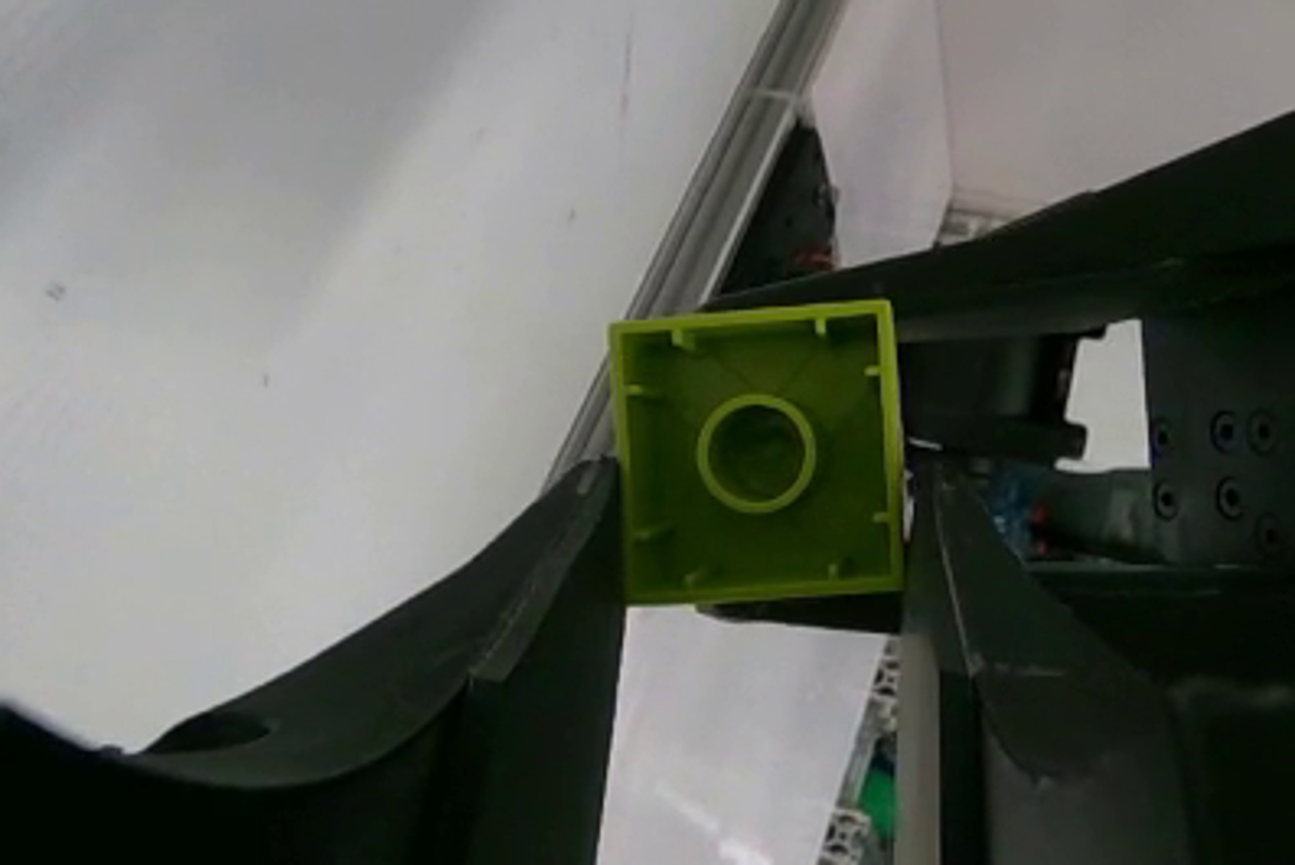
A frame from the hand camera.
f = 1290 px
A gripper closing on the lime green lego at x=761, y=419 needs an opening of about 3.1 centimetres.
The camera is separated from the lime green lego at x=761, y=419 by 14.6 centimetres.
